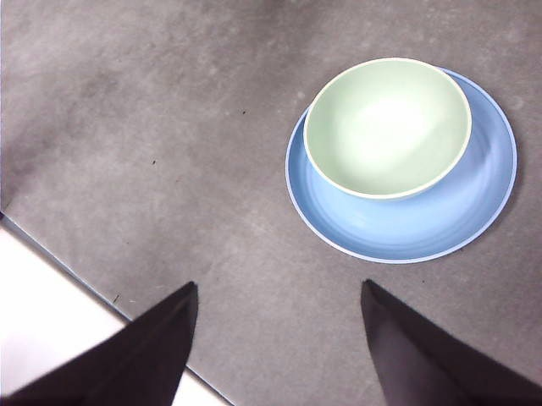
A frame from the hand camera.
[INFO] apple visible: No.
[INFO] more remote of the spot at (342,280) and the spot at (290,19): The spot at (290,19).
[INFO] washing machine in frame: No.
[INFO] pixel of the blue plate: (401,224)
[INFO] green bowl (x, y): (388,127)
